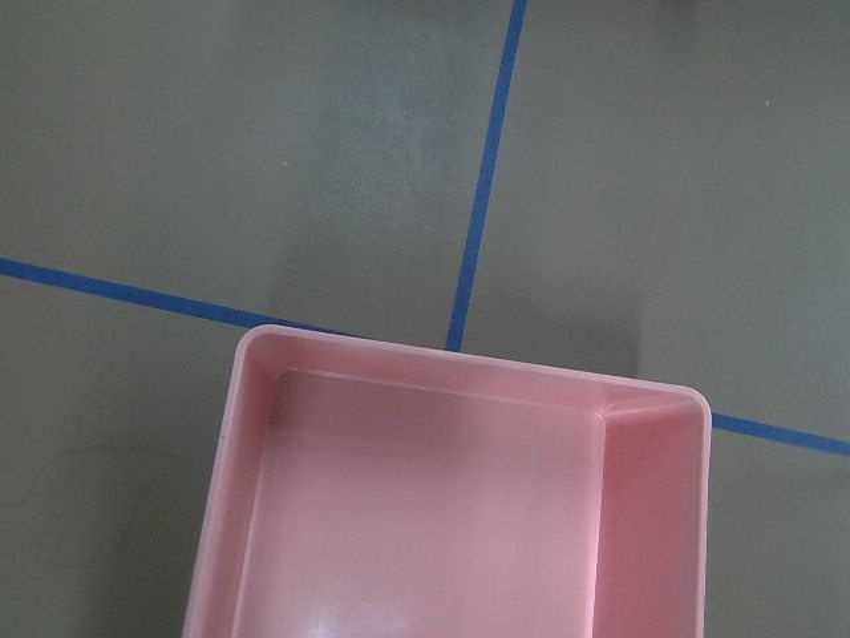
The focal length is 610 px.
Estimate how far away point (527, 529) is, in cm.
39.7
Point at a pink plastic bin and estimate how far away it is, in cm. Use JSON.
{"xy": [412, 492], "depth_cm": 39.0}
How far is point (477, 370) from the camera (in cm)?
32.6
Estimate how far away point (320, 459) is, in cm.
38.5
